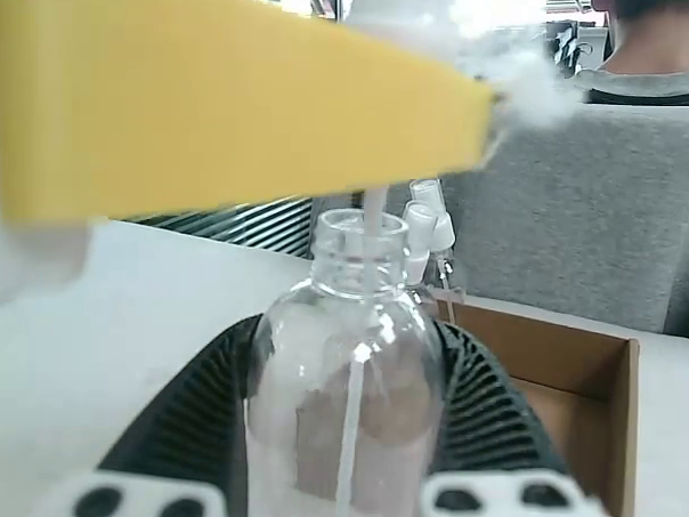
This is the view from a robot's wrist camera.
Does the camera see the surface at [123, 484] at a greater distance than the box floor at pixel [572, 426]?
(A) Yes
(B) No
B
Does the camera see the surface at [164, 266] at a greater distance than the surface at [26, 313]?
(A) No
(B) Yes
B
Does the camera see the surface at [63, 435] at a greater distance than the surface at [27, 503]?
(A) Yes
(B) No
A
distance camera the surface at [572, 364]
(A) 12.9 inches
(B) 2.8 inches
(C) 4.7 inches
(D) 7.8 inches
A
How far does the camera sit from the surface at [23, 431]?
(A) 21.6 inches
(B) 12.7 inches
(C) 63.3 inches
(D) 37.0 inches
B
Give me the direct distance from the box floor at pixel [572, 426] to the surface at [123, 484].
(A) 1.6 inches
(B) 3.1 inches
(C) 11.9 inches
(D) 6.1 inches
C
